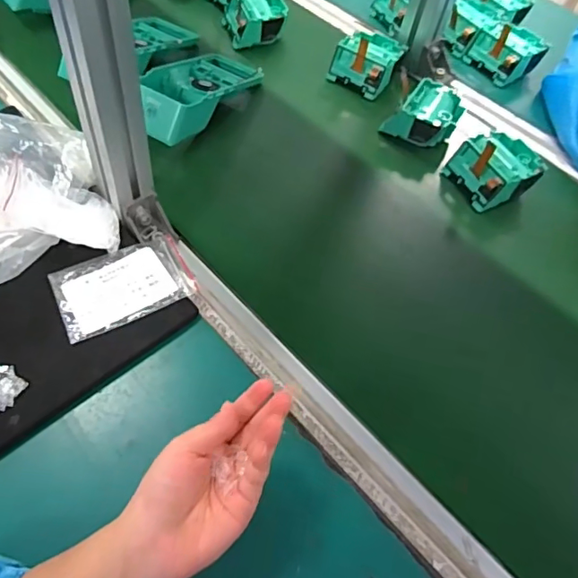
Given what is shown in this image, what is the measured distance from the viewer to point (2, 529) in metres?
0.348

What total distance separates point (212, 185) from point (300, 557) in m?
0.385

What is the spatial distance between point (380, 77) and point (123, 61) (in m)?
0.381

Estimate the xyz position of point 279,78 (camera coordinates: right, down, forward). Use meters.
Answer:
(-0.014, -0.279, 0.687)

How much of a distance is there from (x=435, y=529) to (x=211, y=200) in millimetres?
378

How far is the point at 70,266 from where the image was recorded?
45.9cm

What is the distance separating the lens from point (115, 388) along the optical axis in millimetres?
413

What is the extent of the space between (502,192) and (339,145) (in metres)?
0.186

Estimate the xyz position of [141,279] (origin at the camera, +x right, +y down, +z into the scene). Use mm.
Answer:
(-135, -9, 462)

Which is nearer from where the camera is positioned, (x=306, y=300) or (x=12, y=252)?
(x=12, y=252)

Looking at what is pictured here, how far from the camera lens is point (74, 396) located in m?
0.403

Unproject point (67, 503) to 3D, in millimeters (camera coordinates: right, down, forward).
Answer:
(-162, 156, 365)

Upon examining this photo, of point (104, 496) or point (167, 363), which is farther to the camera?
point (167, 363)

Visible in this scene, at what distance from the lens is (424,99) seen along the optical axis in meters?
0.624

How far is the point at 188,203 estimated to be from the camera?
554 millimetres

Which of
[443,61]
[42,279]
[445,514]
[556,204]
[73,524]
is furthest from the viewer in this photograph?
[443,61]

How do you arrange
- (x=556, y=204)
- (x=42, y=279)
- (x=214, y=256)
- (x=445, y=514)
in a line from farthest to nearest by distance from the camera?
(x=556, y=204) > (x=214, y=256) > (x=42, y=279) > (x=445, y=514)

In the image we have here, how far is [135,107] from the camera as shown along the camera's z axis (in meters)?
0.416

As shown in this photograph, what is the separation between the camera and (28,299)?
439 mm

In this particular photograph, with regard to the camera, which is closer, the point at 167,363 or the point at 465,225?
the point at 167,363

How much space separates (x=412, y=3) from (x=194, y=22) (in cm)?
33.3

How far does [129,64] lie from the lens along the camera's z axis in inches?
14.98

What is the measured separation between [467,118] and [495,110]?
4.7cm
